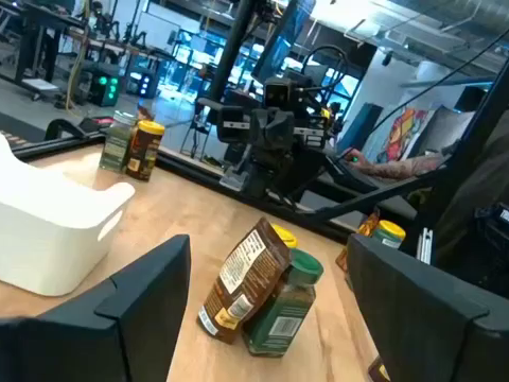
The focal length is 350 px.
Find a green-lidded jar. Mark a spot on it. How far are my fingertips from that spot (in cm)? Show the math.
Where the fingertips would meet: pixel (266, 254), depth: about 11.0 cm
Green-lidded jar: pixel (270, 328), depth: about 33.5 cm
Ahead = object depth - fingertip depth = 33.5 - 11.0 = 22.5 cm
Right of the fingertips: about 2.5 cm
Down from the fingertips: about 11.2 cm
Straight-line distance = sqrt(ahead^2 + right^2 + down^2) = sqrt(22.5^2 + 2.5^2 + 11.2^2) = 25.3 cm
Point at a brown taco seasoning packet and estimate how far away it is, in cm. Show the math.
Pixel: (259, 259)
Edges: (207, 332), (277, 235)
Apparent size = sqrt((277 - 207)^2 + (332 - 235)^2) = 120 px
True size: about 12.1 cm
Distance = focal length * true size / apparent size = 350 * 12.1 / 120 = 35.3 cm
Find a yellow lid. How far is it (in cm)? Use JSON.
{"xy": [285, 233], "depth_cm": 36.3}
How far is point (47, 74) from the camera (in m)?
3.969
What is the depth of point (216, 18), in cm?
423.2
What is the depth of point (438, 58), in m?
4.440
